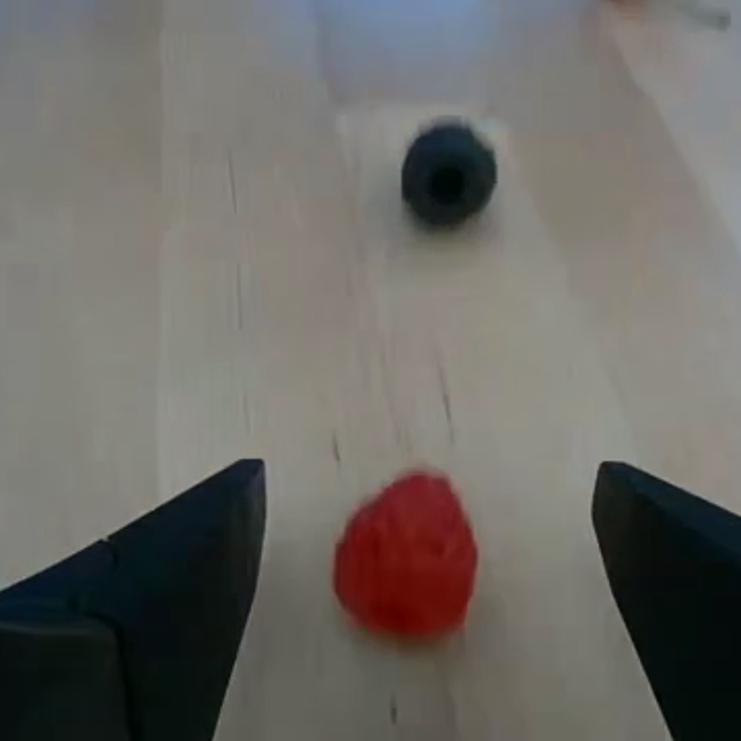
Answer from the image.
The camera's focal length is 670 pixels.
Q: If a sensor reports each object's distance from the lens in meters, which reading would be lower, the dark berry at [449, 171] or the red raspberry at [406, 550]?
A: the red raspberry
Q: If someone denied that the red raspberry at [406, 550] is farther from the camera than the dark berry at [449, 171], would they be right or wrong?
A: right
